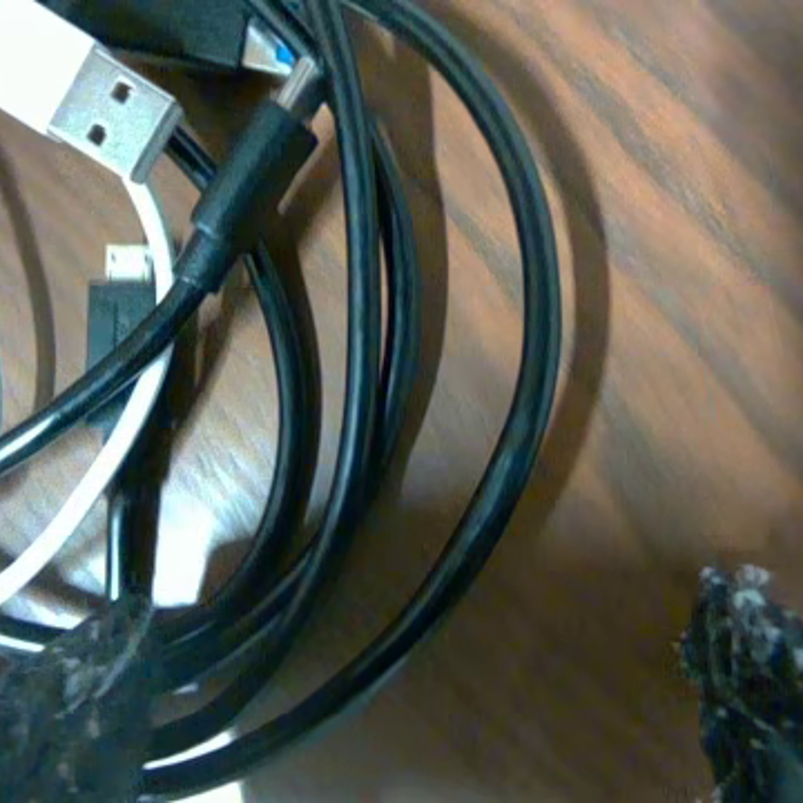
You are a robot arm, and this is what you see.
1. how much to nudge the hand left or right for the white USB plug at x=39, y=68
(A) left by 4.5cm
(B) right by 4.5cm
(A) left by 4.5cm
2. Along the approach axis, how far is the white USB plug at x=39, y=68 ahead of the jaws? (in cm)
2.5cm.
3. vertical gripper-frame offset to the white USB plug at x=39, y=68?
(A) down by 7.1cm
(B) up by 7.1cm
(B) up by 7.1cm
